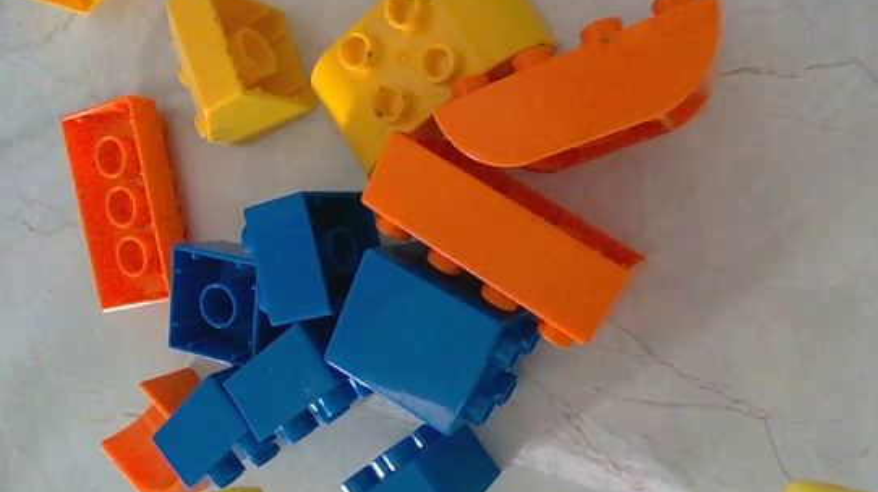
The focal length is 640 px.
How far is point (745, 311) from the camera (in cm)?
15.6
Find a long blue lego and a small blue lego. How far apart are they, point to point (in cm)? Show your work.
Long blue lego: pixel (308, 240), depth ≈ 15.7 cm
Small blue lego: pixel (426, 483), depth ≈ 15.6 cm
Offset across the image ≈ 6.7 cm
Depth offset = 15.7 - 15.6 = 0.1 cm
Straight-line distance = √(offset across the image² + depth offset²) = √(6.7² + 0.1²) = 6.7 cm
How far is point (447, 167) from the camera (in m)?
0.143
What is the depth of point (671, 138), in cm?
15.7
